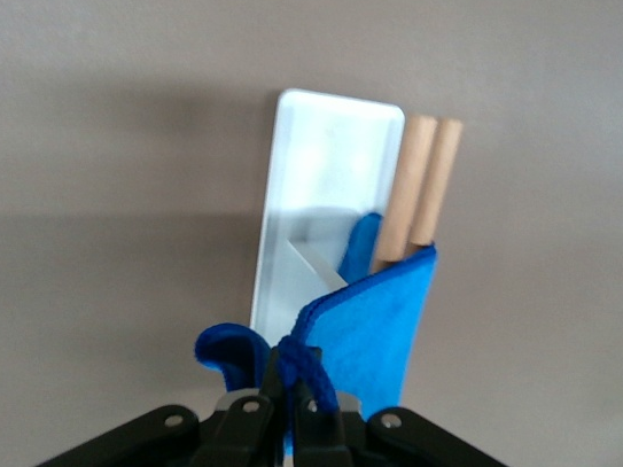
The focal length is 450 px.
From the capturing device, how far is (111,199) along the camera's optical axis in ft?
1.02

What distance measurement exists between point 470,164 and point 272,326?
23.7cm

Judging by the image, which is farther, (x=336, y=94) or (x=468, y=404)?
(x=468, y=404)

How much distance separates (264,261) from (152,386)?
0.14 meters

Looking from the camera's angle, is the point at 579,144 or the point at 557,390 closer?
the point at 579,144

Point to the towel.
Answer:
[370,326]

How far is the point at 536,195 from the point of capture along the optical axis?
0.46m

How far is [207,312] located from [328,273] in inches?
4.27

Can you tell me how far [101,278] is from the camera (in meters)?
0.33

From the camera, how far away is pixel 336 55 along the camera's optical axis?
1.102ft

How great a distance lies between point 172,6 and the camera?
287 millimetres

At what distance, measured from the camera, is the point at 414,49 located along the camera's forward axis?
358mm

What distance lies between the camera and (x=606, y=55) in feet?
1.43

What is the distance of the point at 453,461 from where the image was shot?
0.319ft

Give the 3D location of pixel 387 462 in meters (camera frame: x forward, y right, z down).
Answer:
(0.107, 0.018, 0.055)

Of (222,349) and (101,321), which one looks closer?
(222,349)

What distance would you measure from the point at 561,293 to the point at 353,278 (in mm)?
306

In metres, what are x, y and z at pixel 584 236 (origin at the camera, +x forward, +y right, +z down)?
(0.509, 0.320, 0.004)
